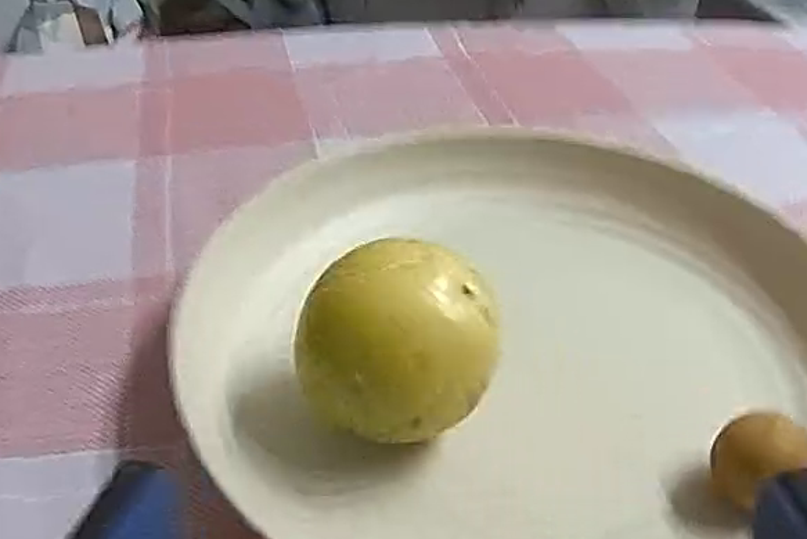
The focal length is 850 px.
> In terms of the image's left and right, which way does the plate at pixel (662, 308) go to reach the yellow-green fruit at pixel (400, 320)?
Left
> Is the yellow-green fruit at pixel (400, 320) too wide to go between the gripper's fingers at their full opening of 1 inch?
Yes
